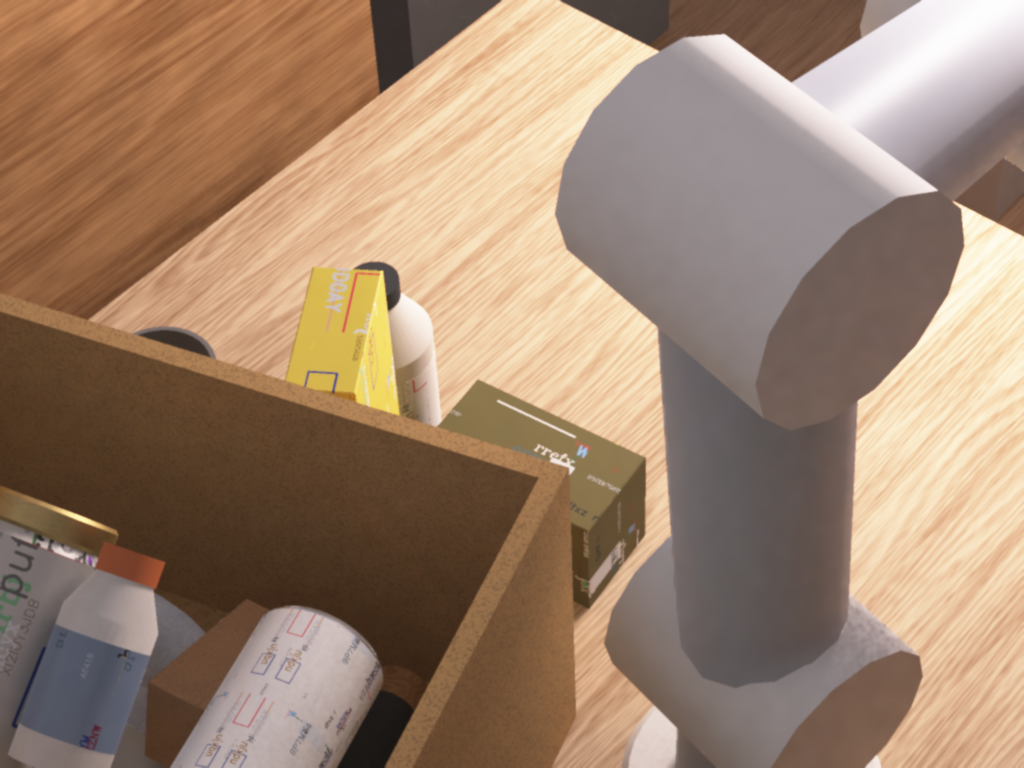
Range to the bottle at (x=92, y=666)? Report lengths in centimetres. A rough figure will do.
101cm
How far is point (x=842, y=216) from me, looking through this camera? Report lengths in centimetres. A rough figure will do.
77cm
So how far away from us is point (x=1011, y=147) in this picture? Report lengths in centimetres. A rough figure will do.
100cm
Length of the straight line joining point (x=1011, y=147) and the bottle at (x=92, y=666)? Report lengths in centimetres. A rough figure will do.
48cm
